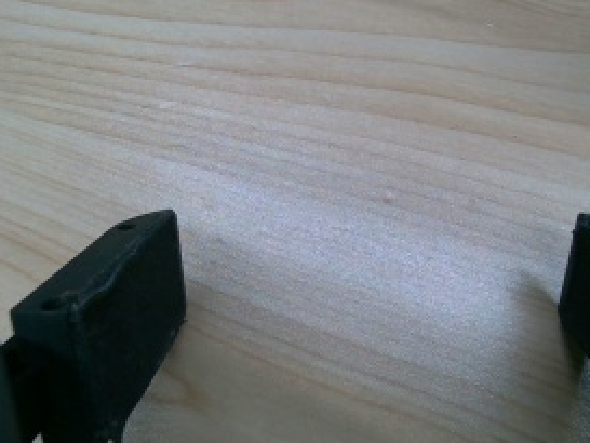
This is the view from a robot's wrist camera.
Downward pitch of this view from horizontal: 63°
